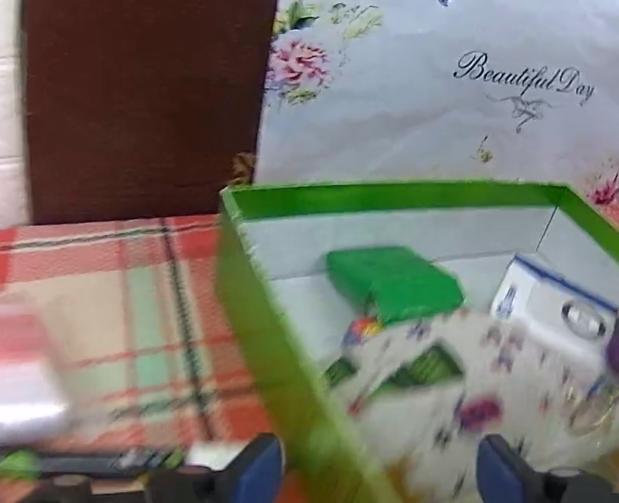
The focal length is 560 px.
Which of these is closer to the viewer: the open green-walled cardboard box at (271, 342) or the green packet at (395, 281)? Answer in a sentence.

Comparing how far the open green-walled cardboard box at (271, 342) and the green packet at (395, 281) are from the camera, the nearer is the open green-walled cardboard box.

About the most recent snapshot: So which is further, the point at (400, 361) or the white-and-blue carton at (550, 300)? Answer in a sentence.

Comparing how far the point at (400, 361) and the white-and-blue carton at (550, 300) are from the camera, the farther is the white-and-blue carton at (550, 300).

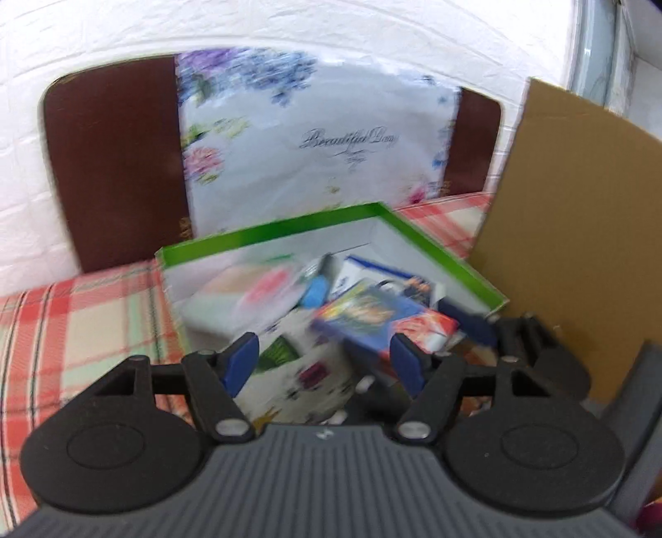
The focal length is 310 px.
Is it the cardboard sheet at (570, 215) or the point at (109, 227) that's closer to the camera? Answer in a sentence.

Between the cardboard sheet at (570, 215) and the point at (109, 227), the one that comes first in depth is the cardboard sheet at (570, 215).

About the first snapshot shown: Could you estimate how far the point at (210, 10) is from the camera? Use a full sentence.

The distance between the camera and the point at (210, 10) comes out to 13.4 inches.

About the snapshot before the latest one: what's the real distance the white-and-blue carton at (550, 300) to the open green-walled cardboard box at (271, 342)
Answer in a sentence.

The direct distance between the white-and-blue carton at (550, 300) and the open green-walled cardboard box at (271, 342) works out to 7.4 inches.

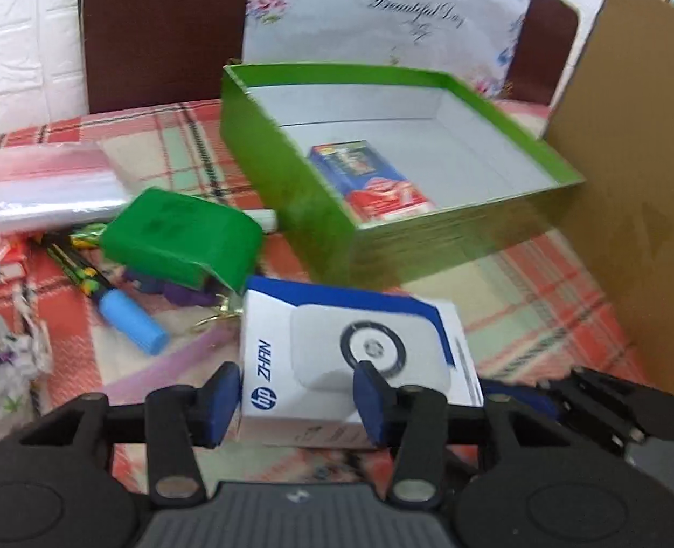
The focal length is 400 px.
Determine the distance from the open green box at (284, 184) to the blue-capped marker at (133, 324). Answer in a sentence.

The direct distance between the open green box at (284, 184) and the blue-capped marker at (133, 324) works out to 5.0 inches.

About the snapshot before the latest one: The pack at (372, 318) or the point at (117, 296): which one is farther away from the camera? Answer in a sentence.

Of the pair the pack at (372, 318) and the point at (117, 296), the one farther out is the point at (117, 296).

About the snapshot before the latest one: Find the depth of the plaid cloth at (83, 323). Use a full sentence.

The distance between the camera and the plaid cloth at (83, 323) comes out to 10.1 inches.

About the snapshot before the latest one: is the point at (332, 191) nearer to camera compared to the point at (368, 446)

nope

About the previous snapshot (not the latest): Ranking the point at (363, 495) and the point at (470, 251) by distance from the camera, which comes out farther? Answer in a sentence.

Of the point at (363, 495) and the point at (470, 251), the more distant from the viewpoint is the point at (470, 251).

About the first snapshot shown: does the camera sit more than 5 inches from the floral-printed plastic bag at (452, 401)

yep

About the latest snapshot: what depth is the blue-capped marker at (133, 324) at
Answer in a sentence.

The camera is separated from the blue-capped marker at (133, 324) by 7.2 inches.

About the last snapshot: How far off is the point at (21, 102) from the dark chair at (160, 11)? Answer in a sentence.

The distance from the dark chair at (160, 11) to the point at (21, 102) is 6.9 inches.

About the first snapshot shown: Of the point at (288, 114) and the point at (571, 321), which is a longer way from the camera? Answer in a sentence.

Of the point at (288, 114) and the point at (571, 321), the camera is farther from the point at (288, 114).

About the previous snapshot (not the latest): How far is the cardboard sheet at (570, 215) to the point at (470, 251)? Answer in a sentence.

The Euclidean distance from the cardboard sheet at (570, 215) to the point at (470, 251) measures 5.2 inches.

